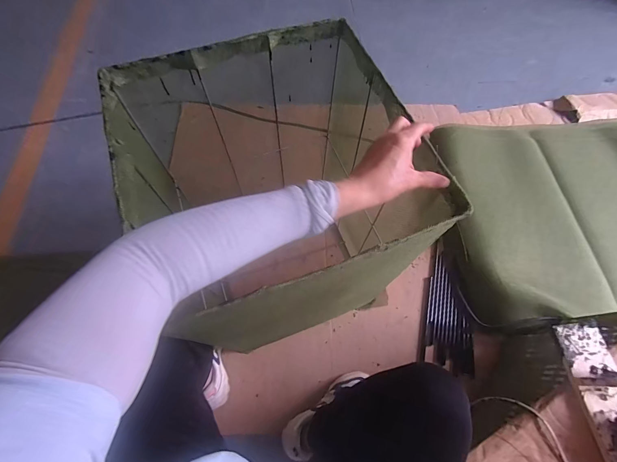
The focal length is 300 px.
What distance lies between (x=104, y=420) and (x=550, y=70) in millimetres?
1827

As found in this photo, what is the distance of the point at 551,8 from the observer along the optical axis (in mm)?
1518

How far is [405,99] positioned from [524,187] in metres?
0.59

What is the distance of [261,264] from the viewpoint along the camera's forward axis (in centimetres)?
91.3

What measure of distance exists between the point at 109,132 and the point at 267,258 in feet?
1.90

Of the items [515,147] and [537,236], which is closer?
[537,236]

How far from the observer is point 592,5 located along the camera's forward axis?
155.8 centimetres

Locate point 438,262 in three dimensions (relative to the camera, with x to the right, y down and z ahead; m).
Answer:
(0.404, 0.096, 0.923)

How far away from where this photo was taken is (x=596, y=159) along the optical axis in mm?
997

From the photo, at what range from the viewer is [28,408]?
0.14m

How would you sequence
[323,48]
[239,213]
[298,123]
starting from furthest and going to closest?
1. [298,123]
2. [323,48]
3. [239,213]

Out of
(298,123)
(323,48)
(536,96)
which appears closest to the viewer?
(323,48)

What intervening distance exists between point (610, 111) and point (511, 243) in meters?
0.81

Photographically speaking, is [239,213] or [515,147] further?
[515,147]

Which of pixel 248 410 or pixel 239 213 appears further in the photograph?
pixel 248 410

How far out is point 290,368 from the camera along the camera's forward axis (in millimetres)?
798

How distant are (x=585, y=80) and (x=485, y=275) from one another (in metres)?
1.13

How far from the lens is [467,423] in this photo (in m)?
0.40

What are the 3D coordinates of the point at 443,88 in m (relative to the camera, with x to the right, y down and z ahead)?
(0.582, -0.616, 1.286)

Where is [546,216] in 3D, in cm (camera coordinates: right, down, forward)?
(74.3, -4.4, 92.8)

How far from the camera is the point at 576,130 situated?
41.08 inches

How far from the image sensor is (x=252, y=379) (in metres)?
0.79

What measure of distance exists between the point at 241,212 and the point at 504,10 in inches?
77.42
